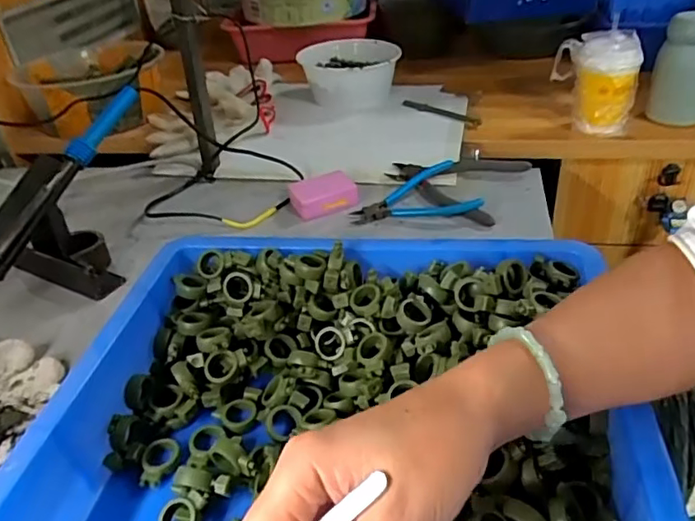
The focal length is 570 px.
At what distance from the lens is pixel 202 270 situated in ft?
1.637

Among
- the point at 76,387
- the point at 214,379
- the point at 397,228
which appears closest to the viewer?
the point at 76,387

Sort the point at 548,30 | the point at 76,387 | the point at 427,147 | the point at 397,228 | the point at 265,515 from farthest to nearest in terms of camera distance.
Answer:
the point at 548,30, the point at 427,147, the point at 397,228, the point at 76,387, the point at 265,515

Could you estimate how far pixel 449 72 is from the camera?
105.4 cm

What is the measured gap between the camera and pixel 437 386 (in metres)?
0.255

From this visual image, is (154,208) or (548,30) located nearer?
(154,208)

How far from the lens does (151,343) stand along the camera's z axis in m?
0.467

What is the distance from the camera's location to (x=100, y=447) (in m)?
0.407

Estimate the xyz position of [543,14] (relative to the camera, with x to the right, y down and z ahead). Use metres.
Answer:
(0.334, -0.420, 0.945)

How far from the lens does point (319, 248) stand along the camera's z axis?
0.493m

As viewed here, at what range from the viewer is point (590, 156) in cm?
78.0

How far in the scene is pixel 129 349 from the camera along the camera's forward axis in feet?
1.489

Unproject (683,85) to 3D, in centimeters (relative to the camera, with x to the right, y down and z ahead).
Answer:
(45.5, -23.8, 74.6)

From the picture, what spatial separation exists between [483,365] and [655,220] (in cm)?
69.7

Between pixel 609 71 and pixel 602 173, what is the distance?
0.476ft

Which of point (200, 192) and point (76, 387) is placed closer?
point (76, 387)

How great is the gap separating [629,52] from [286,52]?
2.107 ft

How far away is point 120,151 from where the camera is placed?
36.22 inches

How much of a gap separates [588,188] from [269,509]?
730 mm

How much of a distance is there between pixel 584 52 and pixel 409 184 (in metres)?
0.297

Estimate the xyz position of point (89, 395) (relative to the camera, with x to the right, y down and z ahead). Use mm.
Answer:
(-178, 93, 401)

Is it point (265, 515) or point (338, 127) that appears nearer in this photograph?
point (265, 515)

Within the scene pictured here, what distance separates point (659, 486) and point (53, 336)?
0.527 metres
